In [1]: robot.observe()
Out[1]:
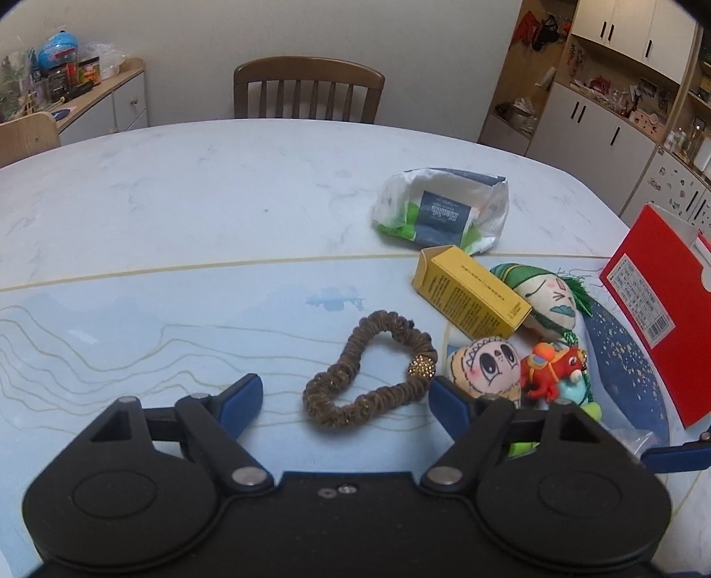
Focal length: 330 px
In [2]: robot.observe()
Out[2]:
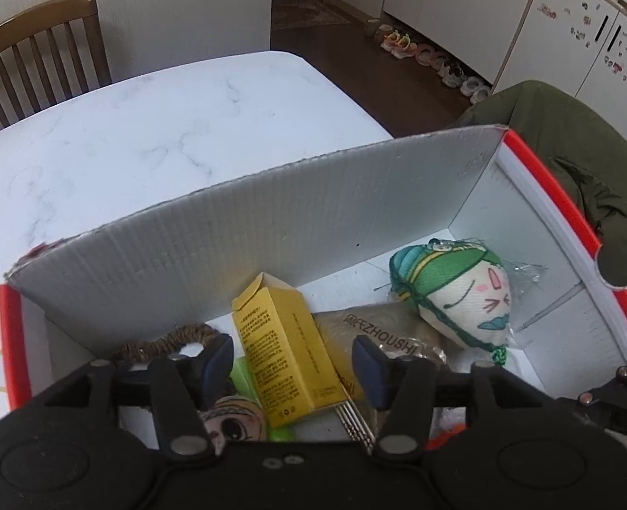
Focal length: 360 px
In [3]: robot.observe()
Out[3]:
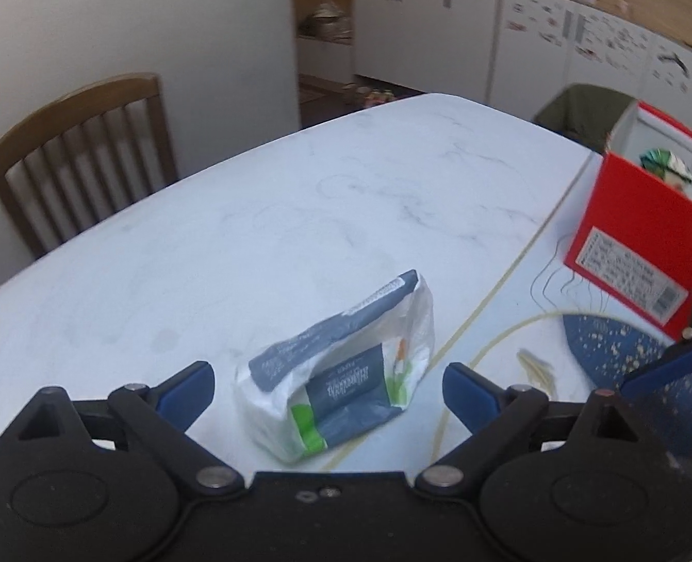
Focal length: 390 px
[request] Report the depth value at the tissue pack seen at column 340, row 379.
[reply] 175 millimeters
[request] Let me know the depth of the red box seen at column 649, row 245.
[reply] 215 millimeters
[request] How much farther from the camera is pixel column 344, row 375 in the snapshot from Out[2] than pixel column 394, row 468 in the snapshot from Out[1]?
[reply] 32 millimeters
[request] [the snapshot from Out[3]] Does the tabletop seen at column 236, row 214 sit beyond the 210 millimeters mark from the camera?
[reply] yes
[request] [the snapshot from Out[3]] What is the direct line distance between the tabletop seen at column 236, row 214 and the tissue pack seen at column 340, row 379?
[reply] 202 millimeters
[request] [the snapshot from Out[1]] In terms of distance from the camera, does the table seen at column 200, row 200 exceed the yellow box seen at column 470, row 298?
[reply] yes
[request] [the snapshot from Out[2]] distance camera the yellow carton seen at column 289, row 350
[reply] 172 millimeters
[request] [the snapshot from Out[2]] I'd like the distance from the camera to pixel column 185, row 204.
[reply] 130 millimeters
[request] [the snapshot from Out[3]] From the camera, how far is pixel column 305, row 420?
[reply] 171 millimeters
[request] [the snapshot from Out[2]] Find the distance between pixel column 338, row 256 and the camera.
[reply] 227 millimeters
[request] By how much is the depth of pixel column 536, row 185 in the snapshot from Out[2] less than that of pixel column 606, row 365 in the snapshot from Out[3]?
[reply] 38 millimeters
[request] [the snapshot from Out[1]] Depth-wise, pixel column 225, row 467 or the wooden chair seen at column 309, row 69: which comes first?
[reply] pixel column 225, row 467
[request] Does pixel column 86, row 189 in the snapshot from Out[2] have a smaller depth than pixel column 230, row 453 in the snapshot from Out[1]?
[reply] no
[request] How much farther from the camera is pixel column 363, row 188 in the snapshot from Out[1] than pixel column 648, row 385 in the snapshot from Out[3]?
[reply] 169 millimeters
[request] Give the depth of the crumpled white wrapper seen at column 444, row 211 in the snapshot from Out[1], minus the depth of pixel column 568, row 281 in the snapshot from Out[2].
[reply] 62 millimeters
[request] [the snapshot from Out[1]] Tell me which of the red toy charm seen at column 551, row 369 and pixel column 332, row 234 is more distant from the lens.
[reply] pixel column 332, row 234
